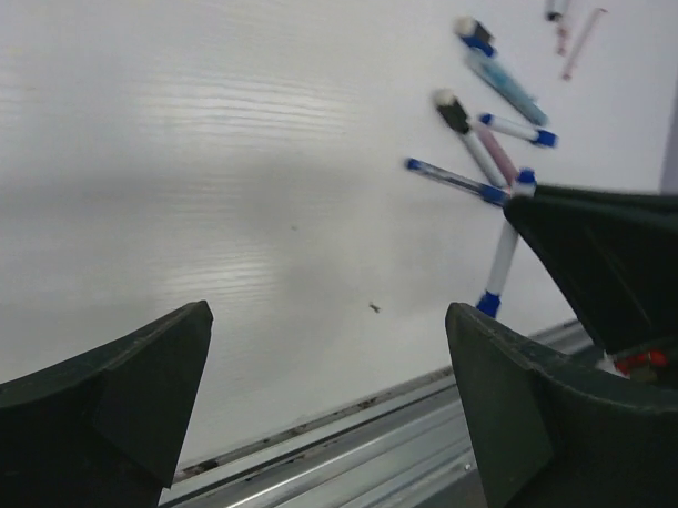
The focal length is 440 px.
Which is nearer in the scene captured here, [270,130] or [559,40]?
[270,130]

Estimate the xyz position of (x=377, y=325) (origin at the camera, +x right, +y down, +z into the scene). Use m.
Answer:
(0.029, 0.054, 0.325)

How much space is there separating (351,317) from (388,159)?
0.374ft

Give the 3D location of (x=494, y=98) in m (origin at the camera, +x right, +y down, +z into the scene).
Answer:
(0.128, -0.128, 0.357)

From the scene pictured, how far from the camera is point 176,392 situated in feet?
0.402

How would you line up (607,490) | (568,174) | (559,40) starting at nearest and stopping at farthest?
(607,490) < (559,40) < (568,174)

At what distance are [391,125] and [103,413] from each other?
0.257m

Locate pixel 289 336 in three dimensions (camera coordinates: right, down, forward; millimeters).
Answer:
(-32, 53, 279)

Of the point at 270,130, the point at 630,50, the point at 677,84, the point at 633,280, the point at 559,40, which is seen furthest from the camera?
the point at 677,84

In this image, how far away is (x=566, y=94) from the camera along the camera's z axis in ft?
1.379

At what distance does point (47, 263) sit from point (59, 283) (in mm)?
10

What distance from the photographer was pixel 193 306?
13.9 centimetres

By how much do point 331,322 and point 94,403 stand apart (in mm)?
220

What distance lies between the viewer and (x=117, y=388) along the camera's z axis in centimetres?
9.1

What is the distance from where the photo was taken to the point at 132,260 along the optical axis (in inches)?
8.50

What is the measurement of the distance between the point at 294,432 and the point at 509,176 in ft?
0.898

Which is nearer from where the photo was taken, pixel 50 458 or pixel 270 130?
pixel 50 458

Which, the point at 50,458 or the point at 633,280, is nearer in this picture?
the point at 50,458

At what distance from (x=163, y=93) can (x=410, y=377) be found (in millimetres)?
274

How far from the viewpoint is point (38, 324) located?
197 millimetres

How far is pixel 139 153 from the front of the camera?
0.209 metres

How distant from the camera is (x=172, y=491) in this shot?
0.250m

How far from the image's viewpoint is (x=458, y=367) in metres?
0.139
